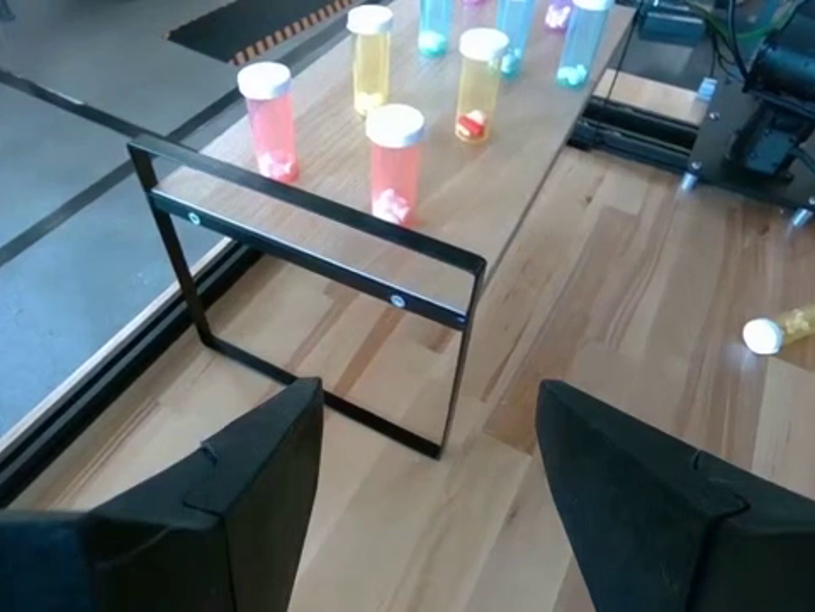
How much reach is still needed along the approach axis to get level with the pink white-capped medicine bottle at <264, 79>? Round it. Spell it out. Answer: twenty centimetres
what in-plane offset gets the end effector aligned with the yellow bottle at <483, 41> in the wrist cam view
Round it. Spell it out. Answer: four centimetres to the right and nine centimetres up
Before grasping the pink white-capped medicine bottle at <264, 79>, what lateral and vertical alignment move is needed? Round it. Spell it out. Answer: eight centimetres to the left and seven centimetres up
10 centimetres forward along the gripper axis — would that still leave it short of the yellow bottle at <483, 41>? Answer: yes
